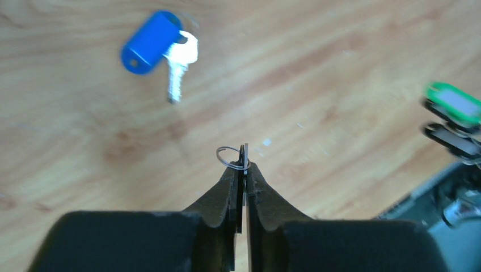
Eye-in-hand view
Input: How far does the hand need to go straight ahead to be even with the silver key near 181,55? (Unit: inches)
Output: 3.1
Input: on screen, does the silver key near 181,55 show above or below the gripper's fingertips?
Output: above
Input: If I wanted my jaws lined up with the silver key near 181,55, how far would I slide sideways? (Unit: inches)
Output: left by 1.8
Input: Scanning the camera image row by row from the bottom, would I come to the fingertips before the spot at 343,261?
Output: no
